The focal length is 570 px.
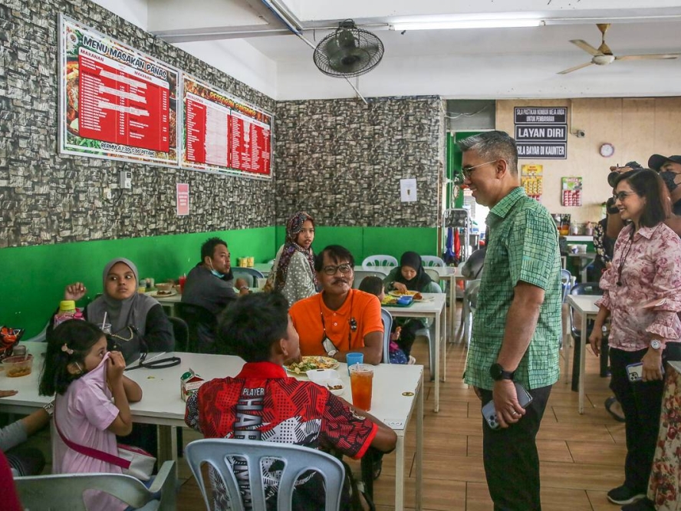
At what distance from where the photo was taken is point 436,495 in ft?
9.26

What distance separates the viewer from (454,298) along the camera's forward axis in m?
5.91

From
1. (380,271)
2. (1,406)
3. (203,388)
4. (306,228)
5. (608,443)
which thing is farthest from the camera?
(380,271)

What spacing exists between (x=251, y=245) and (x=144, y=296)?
3.73m

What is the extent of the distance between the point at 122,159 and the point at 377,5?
2.40m

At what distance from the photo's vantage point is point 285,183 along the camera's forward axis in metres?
7.62

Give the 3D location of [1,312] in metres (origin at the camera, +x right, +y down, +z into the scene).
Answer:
(-2.03, 0.34, 3.47)

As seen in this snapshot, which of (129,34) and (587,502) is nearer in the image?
(587,502)

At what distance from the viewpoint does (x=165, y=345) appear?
9.68ft

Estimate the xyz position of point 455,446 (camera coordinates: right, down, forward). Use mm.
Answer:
(683, 1139, 3392)

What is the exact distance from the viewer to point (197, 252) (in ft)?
18.2

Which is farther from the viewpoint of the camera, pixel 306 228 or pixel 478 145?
pixel 306 228

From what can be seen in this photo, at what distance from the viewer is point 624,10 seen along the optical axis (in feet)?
14.3

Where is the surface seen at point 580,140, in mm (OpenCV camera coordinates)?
(3917, -1867, 9238)

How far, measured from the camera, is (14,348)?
2.75 m

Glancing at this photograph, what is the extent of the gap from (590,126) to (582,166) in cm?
65

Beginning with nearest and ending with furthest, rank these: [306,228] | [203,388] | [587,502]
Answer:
[203,388] < [587,502] < [306,228]

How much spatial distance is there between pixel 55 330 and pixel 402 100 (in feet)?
19.9

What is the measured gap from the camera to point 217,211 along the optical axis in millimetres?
5959

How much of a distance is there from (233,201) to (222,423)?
502 centimetres

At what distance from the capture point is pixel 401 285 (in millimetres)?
4654

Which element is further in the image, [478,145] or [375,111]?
[375,111]

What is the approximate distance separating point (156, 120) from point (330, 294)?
111 inches
